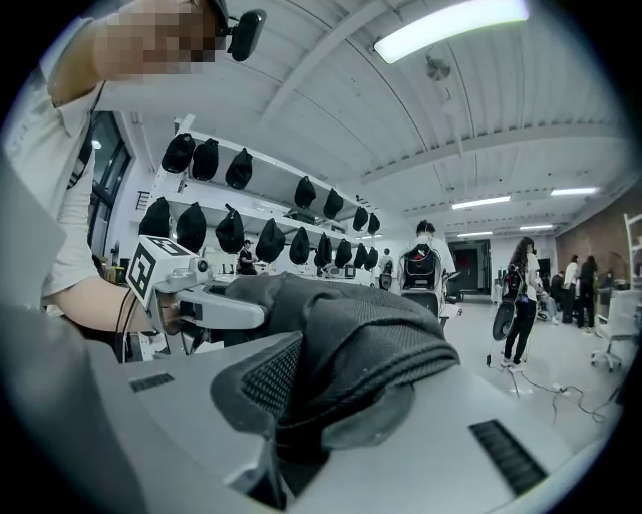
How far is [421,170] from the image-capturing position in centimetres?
212.6

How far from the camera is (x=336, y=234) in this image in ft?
4.311

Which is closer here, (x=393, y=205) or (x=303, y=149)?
(x=303, y=149)

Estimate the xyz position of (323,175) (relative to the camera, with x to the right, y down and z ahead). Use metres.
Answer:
(0.084, -1.551, 2.602)

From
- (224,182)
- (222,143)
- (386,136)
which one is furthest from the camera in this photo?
(386,136)

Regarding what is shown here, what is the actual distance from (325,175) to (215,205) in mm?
2377

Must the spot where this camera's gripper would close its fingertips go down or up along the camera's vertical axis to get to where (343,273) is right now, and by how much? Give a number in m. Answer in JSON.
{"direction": "down", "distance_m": 0.113}

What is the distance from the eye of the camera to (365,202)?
3.352 m

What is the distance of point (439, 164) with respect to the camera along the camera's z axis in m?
1.862

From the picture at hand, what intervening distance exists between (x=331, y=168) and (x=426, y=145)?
155.2 cm

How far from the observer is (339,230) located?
5.576 ft

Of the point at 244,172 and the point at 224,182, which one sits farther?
the point at 224,182

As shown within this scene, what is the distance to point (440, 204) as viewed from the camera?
10.176 feet

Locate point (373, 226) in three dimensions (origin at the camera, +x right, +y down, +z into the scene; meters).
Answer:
(0.625, -0.369, 1.654)

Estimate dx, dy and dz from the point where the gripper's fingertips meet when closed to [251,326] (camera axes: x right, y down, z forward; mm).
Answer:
(-61, 15, 31)

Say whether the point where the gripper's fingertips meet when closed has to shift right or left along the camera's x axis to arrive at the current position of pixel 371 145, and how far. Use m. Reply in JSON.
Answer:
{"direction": "right", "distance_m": 0.766}

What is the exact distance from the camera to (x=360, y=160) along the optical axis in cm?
216.2

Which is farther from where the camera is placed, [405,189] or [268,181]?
[405,189]

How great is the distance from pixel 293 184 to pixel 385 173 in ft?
6.054

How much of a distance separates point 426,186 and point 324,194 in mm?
2610

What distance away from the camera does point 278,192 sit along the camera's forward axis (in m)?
1.367

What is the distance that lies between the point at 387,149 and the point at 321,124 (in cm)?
103.1

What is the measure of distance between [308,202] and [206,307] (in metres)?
1.078

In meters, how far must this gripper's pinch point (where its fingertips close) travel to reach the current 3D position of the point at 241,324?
0.077

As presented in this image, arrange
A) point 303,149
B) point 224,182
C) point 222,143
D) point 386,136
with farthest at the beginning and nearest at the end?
point 303,149 → point 386,136 → point 224,182 → point 222,143

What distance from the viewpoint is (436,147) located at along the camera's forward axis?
5.087 feet

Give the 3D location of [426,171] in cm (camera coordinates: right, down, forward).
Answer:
(189.2, -153.7, 211.0)
